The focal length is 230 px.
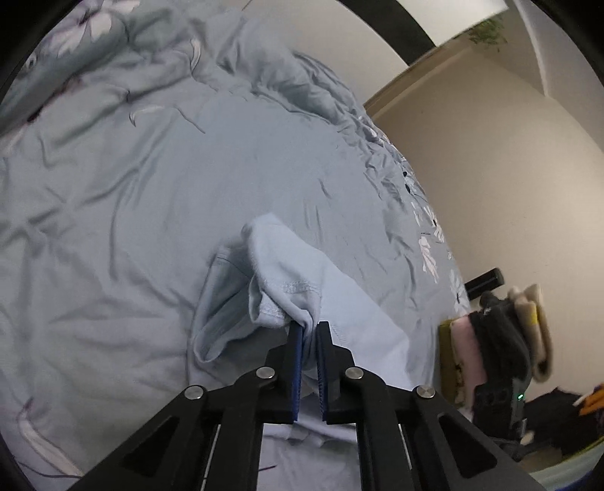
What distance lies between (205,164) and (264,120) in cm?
21.2

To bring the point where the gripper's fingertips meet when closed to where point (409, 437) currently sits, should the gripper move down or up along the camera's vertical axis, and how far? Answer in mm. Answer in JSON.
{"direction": "down", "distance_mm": 23}

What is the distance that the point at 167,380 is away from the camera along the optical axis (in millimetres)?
141

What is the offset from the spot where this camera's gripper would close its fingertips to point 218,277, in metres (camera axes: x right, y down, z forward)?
(-0.072, -0.022, 0.053)

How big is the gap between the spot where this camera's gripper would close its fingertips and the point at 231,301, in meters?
0.077

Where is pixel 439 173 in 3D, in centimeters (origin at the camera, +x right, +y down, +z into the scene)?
(116.8, -77.0, 164.8)

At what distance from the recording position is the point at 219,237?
0.230 metres

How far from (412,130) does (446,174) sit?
24.96 inches

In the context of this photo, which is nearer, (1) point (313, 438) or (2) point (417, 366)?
(1) point (313, 438)

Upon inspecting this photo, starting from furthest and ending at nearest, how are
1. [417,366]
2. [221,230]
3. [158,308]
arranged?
[417,366] > [221,230] > [158,308]

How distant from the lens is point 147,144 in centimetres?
20.4

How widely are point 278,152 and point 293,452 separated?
0.434 meters

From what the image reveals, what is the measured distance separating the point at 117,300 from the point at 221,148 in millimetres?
248

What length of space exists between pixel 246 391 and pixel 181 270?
0.153 meters

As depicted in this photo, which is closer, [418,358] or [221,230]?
[221,230]

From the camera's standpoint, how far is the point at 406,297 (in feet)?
1.334

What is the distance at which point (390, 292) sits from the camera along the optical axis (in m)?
0.383

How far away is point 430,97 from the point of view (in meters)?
1.704

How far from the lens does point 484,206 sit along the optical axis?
4.435 ft

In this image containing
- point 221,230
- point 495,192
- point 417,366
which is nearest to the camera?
point 221,230

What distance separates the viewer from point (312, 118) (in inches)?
20.00

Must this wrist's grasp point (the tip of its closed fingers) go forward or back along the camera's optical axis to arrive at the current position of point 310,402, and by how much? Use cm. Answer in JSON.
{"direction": "forward", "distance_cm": 4.5}

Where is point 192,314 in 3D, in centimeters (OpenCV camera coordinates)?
(-9.6, 4.4, 17.8)

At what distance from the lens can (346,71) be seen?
0.995 metres

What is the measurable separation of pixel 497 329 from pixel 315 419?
14.90 inches

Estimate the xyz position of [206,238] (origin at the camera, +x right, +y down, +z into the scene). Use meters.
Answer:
(-0.098, -0.024, 0.218)

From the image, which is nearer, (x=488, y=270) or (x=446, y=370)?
(x=446, y=370)
